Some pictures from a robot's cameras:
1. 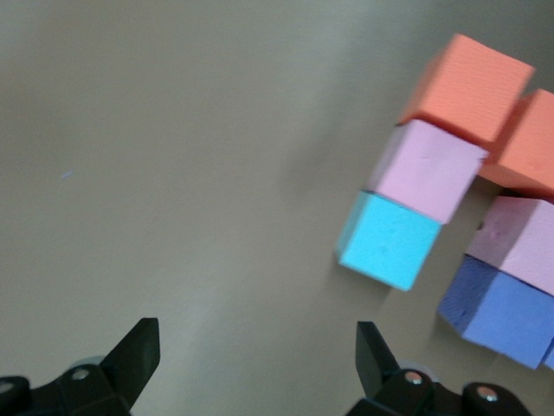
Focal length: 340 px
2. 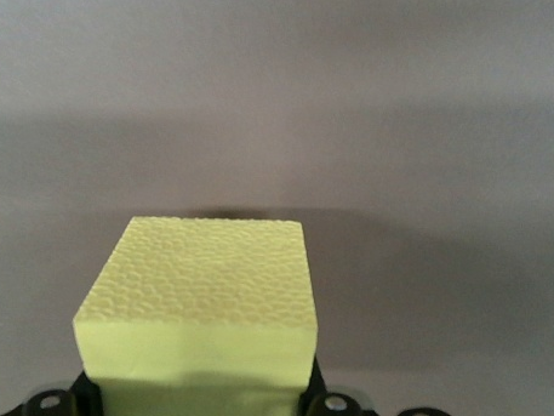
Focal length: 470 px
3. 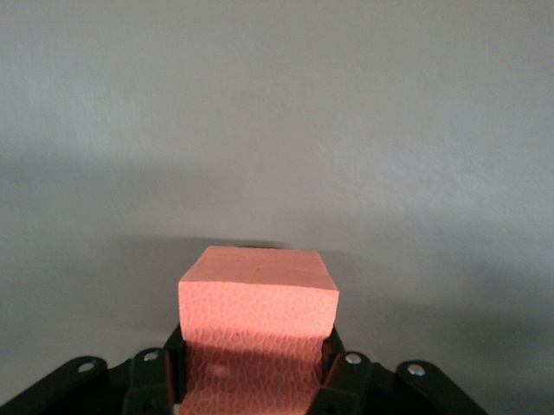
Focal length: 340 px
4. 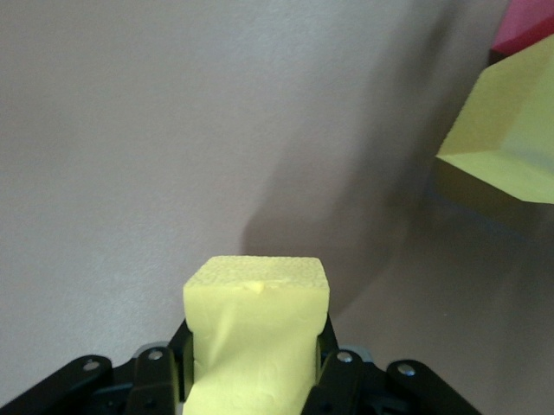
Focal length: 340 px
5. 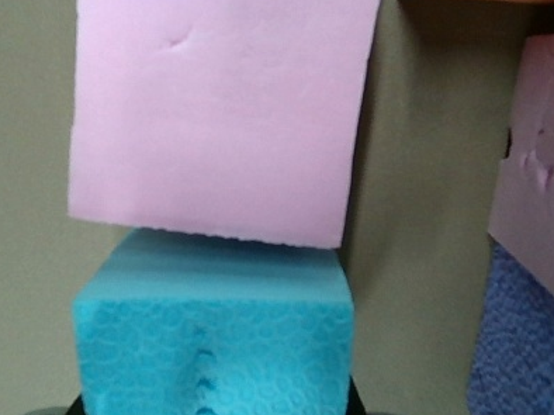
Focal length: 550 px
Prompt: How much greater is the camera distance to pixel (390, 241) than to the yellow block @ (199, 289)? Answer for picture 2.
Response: 78mm

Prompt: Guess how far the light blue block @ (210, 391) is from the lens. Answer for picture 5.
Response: 118mm

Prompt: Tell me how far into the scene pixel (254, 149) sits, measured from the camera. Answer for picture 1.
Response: 324mm

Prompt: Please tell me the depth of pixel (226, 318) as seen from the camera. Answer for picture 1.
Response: 343mm

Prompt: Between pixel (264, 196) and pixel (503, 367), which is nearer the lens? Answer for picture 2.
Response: pixel (264, 196)

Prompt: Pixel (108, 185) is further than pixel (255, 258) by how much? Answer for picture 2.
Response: 48mm

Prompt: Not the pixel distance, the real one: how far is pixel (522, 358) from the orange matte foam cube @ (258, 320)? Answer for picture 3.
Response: 220mm

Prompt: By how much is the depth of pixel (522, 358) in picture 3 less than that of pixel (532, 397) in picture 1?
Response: 91mm

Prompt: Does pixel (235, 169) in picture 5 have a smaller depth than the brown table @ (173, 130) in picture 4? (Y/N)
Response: Y

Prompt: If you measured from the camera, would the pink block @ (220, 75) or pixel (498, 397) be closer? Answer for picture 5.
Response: the pink block @ (220, 75)

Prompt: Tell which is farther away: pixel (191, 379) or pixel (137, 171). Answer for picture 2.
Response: pixel (137, 171)

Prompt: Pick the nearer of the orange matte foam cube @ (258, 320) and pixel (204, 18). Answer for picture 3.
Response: the orange matte foam cube @ (258, 320)

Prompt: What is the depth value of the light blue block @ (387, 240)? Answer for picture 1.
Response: 261mm

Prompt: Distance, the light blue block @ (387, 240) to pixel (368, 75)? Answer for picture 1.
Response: 156mm

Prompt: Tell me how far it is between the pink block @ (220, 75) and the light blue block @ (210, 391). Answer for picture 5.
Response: 67mm

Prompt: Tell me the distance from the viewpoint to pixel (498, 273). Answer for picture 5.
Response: 169mm

